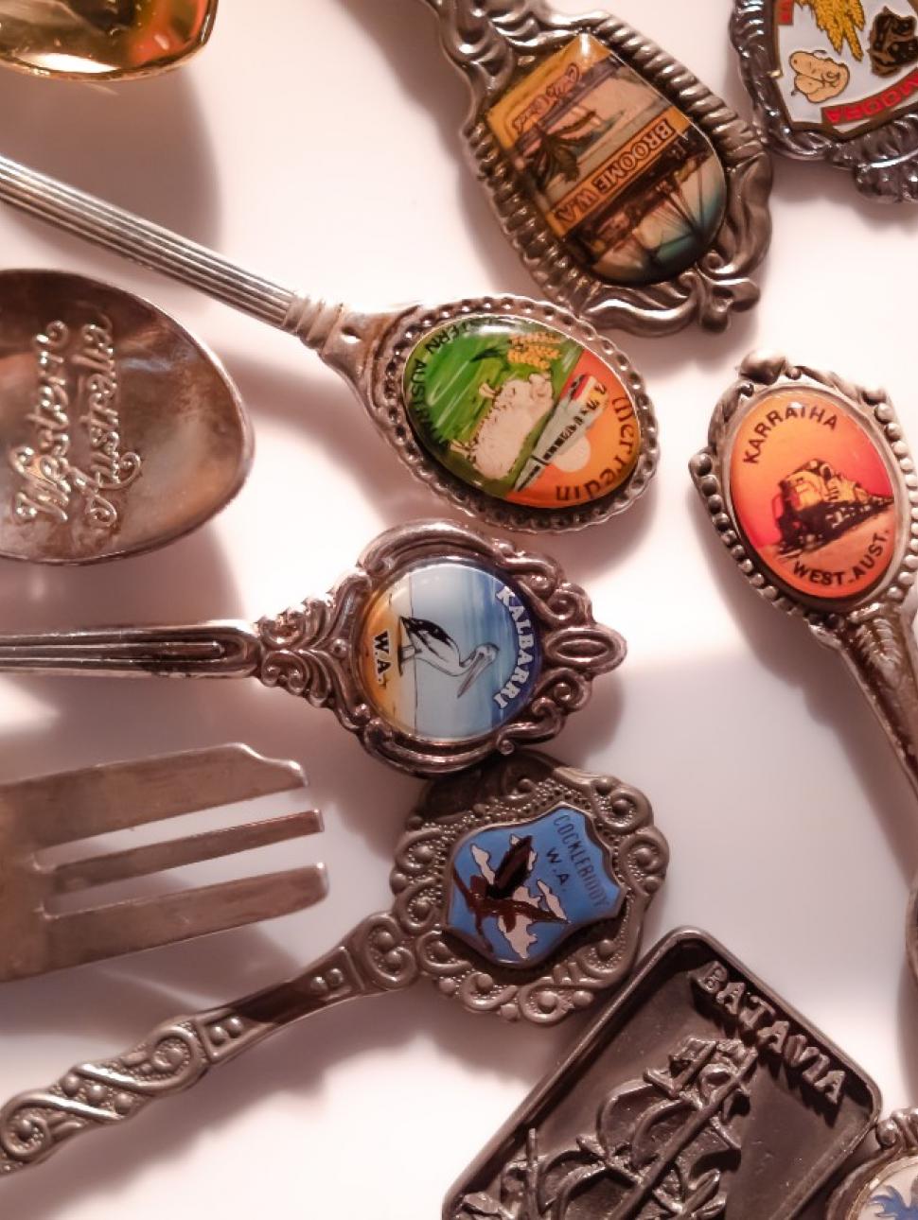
Query: I want to know how far the fork tine at [180, 915] is from the camera. In inches, please. Use a full sentence.
Result: The fork tine at [180, 915] sits 4.7 inches from the camera.
Query: What width must the gripper clear to close on the round glass cabochon at [522, 412] (inches)? Use a full sentence.
Result: The true width of the round glass cabochon at [522, 412] is 0.5 inches.
Query: If you measured the fork tine at [180, 915] with a tape, what would you get along its longest side (inches)? Use a full sentence.
Result: Tip to tip, the fork tine at [180, 915] measures about 0.8 inches.
Query: Is the oval enamel medallion at [611, 164]'s width under 1 inch? Answer yes or no.
Result: Yes
Query: real length of the round glass cabochon at [522, 412] (inches)? Use a full sentence.
Result: The length of the round glass cabochon at [522, 412] is about 0.7 inches.
Query: Would you mind estimating how wide the shield-shaped emblem at [529, 887] is (inches)? Use a full sentence.
Result: The shield-shaped emblem at [529, 887] measures 0.5 inches across.
Query: Let me know the length of the oval enamel medallion at [611, 164]. In inches, please. Use a full sentence.
Result: The real-world length of the oval enamel medallion at [611, 164] comes to approximately 0.7 inches.
